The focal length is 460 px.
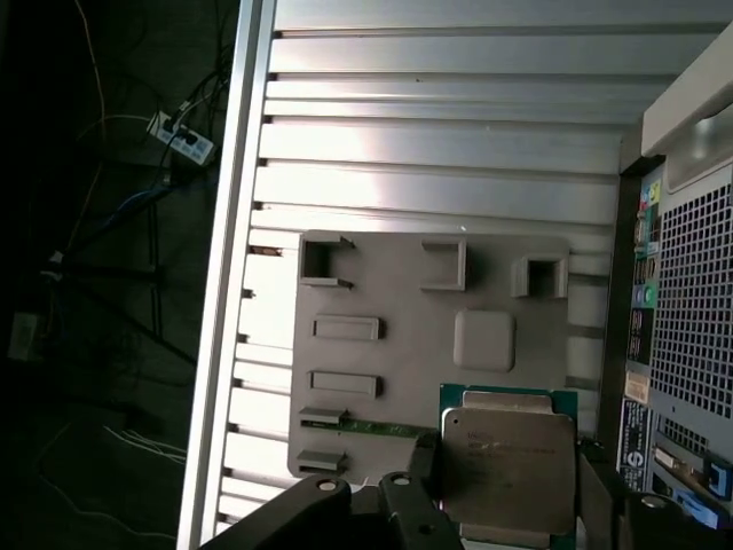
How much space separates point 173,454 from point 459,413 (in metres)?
1.222

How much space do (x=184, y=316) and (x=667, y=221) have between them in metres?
1.145

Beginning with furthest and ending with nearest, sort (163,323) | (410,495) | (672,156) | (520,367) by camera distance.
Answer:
(163,323), (520,367), (672,156), (410,495)

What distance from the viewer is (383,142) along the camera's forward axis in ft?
1.222

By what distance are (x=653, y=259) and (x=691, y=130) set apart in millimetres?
80

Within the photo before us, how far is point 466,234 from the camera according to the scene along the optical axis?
352 mm

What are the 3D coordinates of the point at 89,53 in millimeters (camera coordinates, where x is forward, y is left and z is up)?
(1320, 807, 677)

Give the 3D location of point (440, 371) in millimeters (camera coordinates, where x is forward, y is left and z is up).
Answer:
(347, -58, -67)

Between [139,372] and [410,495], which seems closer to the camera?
[410,495]

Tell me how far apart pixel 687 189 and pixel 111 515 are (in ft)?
4.789

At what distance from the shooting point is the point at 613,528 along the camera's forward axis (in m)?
0.115

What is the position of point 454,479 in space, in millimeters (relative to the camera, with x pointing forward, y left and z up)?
(161, -32, -70)

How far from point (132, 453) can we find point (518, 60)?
1.300 meters

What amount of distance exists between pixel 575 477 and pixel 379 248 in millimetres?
236

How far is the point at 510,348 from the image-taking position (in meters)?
0.218

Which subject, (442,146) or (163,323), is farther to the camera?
(163,323)

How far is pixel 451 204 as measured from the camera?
0.358 metres

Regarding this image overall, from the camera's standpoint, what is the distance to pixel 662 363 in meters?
0.264

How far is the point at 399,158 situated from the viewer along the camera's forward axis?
14.52 inches

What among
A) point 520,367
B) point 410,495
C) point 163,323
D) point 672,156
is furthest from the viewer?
point 163,323

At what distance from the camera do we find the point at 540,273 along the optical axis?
32.3 cm

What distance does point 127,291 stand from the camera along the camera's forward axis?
1239 mm
